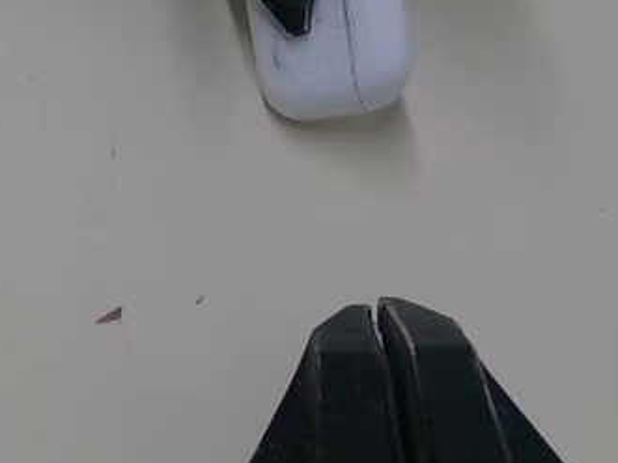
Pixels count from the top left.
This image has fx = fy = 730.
Query: Depth check: is the case @ (335,15) in front of point (521,460) from the camera's point of view? Reply YES or NO.
Result: NO
Query: how far away is point (260,60) from the camera in this shot
Roughly is fine.
Result: The camera is 20 cm from point (260,60).
Query: Report the depth value at point (322,6). Roughly is fine.
Result: That's 19 cm.
Query: i need the depth for point (389,445)
Roughly is fine.
Result: I'd say 7 cm.
